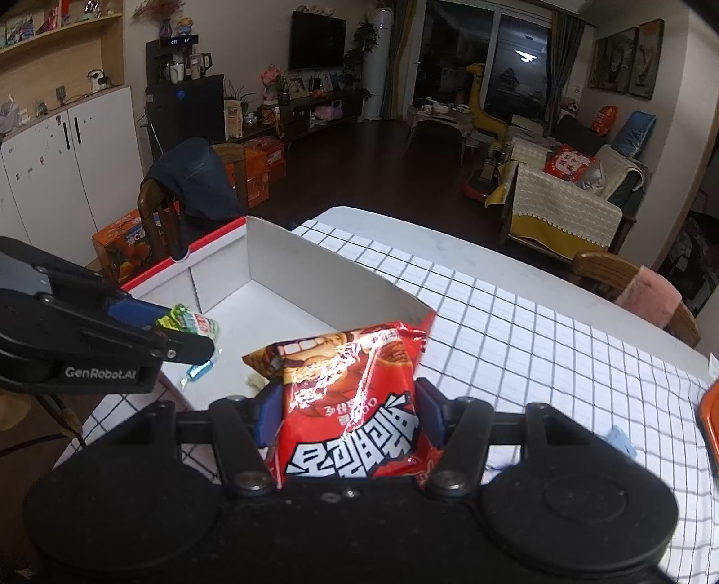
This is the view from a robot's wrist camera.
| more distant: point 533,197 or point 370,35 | point 370,35 |
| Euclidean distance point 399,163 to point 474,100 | 2.09 meters |
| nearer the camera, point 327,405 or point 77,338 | point 77,338 |
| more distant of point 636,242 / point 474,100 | point 474,100 |
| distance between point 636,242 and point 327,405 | 2.29 meters |
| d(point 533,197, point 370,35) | 3.40 meters |
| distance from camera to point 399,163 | 2.91 meters |
